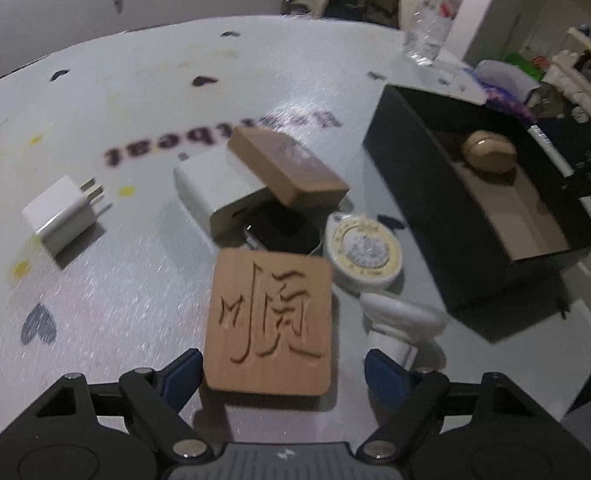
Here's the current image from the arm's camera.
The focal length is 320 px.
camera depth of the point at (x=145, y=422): 6.4 centimetres.
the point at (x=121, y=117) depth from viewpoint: 25.4 centimetres.
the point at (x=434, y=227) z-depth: 20.5 centimetres.
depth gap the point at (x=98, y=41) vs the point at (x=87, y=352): 22.1 centimetres.
